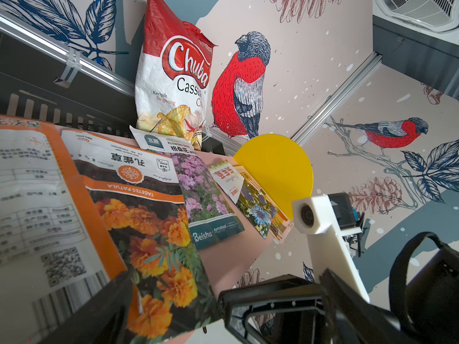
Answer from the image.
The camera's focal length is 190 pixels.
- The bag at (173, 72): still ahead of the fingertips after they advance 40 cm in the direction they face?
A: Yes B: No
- B
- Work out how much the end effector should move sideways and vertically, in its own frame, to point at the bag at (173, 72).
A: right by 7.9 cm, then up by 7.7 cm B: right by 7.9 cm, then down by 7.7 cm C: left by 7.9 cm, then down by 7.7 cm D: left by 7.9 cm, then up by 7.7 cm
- D
